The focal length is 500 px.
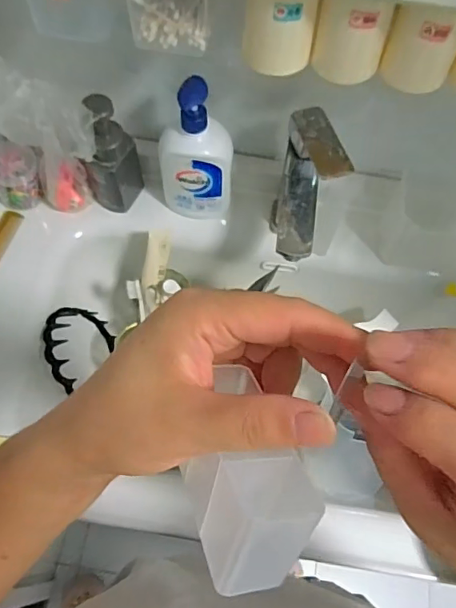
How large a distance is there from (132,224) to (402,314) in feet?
1.367

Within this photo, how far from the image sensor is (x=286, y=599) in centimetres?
31.8

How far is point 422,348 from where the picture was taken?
0.468ft

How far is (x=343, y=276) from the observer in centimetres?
74.7

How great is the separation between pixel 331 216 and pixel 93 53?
35.1 centimetres

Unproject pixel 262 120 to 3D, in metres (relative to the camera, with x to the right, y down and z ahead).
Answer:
(0.045, -0.230, 0.667)

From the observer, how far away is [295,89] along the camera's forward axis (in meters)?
0.649

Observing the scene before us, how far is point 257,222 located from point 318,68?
9.55 inches

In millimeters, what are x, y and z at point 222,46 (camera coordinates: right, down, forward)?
(-5, -298, 622)

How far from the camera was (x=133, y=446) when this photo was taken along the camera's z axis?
0.173m

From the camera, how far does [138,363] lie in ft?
0.593

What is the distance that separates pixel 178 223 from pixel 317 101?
0.795 feet

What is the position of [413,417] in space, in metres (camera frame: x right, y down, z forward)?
(0.053, 0.033, 0.140)

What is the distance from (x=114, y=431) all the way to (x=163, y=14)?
1.356 ft

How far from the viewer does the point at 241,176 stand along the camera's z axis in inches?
27.76

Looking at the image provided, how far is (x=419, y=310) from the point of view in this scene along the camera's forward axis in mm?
730

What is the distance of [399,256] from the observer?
2.348 ft
